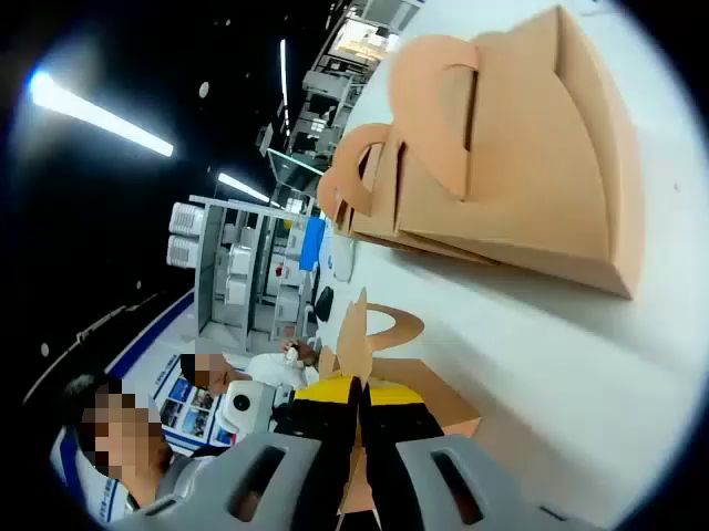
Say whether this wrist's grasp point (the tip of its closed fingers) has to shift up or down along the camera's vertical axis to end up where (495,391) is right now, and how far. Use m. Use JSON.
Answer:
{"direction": "down", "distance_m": 0.019}

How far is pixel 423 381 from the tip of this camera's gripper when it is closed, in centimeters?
5.6

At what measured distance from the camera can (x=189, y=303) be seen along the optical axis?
2.715m

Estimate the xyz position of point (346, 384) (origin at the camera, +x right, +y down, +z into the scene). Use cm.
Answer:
(-0.6, 5.4, 9.9)

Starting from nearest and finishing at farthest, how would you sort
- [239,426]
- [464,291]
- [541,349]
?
[541,349]
[464,291]
[239,426]

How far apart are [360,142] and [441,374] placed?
17.9cm

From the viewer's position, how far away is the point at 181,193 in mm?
2402

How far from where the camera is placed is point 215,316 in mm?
2584

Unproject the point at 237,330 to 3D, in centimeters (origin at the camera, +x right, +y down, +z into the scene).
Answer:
(-152.3, 78.1, 257.1)

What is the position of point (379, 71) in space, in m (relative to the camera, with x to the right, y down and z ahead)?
(0.076, -0.753, 0.657)

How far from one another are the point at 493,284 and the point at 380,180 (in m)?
0.098

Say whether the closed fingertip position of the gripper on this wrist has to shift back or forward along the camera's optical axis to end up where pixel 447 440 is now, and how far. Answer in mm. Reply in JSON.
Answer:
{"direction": "back", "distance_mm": 75}

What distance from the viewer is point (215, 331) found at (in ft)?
7.820

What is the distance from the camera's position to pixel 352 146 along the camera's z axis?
0.135m

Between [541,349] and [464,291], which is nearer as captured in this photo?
[541,349]

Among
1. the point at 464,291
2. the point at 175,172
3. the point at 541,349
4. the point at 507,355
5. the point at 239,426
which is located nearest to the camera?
the point at 541,349

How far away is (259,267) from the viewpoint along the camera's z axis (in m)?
2.503

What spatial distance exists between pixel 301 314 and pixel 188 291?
221.2cm

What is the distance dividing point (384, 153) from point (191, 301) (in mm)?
3658

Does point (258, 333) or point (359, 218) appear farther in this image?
point (258, 333)

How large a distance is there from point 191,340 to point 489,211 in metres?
2.900

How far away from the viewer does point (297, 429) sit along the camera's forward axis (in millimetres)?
62

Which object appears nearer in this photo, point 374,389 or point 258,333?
point 374,389

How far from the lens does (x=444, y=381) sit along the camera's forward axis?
0.157m

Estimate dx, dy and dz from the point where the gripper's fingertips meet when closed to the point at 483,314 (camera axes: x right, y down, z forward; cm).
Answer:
(7.1, -2.4, 1.0)

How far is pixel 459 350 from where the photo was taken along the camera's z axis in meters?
0.153

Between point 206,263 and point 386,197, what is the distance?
259.7 cm
